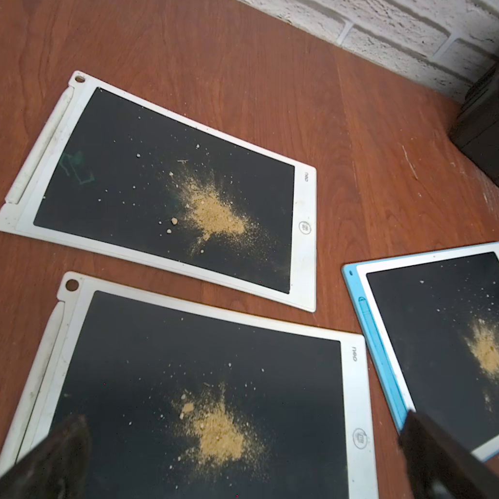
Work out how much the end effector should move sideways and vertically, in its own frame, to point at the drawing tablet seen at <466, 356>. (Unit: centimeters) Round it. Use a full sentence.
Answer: The gripper should go 22 cm to the right and 16 cm down.
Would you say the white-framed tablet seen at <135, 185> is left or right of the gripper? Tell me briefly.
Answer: That's left.
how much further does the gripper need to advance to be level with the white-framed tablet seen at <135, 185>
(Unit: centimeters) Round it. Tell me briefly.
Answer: The white-framed tablet seen at <135, 185>: 20 cm.
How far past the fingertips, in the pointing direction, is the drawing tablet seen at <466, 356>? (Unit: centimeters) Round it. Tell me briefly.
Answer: 19 cm in the pointing direction.
